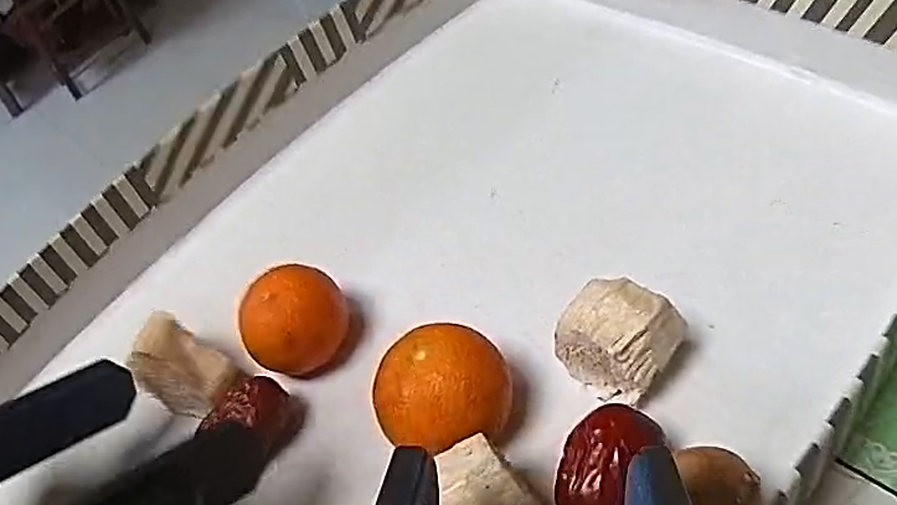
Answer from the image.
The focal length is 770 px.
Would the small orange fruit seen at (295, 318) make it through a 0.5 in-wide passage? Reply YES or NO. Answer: NO
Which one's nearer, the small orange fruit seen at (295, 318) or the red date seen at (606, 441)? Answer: The red date
